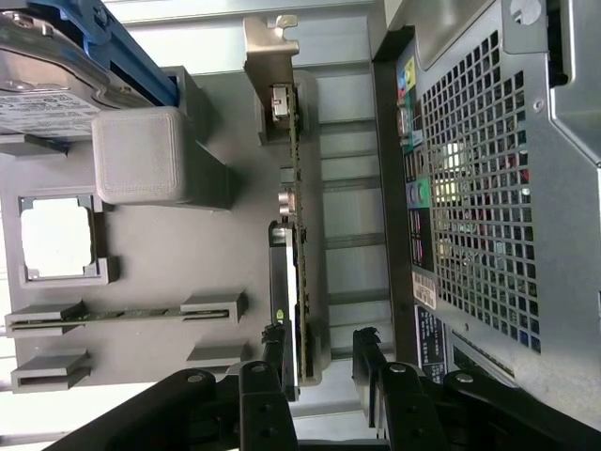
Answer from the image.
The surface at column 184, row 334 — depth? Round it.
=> 0.25 m.
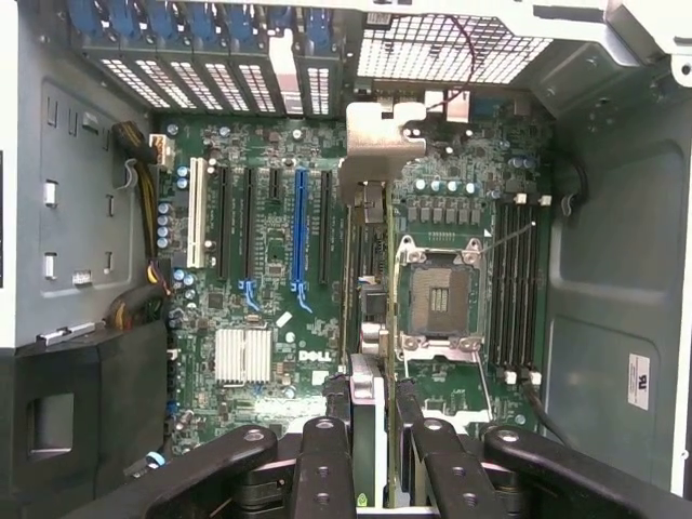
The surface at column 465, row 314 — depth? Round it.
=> 0.35 m.
